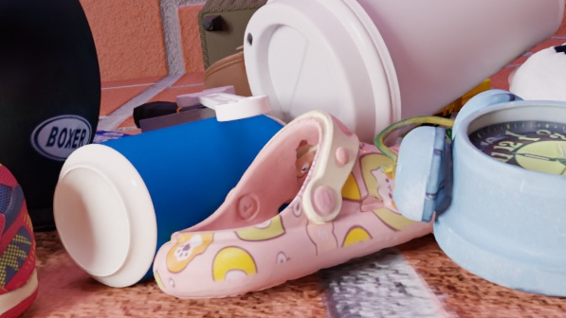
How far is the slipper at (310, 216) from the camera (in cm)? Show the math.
Edge pixels: (154, 260), (394, 180)
True size across the view ≈ 13.8 cm
Size in pixels = √((394 - 154)² + (260 - 180)²) = 253 px
Focal length ≈ 870 px
Distance from the camera = focal length · true size / size in pixels = 870 · 13.8 / 253 = 47.5 cm
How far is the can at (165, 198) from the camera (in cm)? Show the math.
Edge pixels: (266, 115), (102, 283)
True size across the view ≈ 13.9 cm
Size in pixels = √((266 - 102)² + (283 - 115)²) = 235 px
Distance from the camera = focal length · true size / size in pixels = 870 · 13.9 / 235 = 51.5 cm
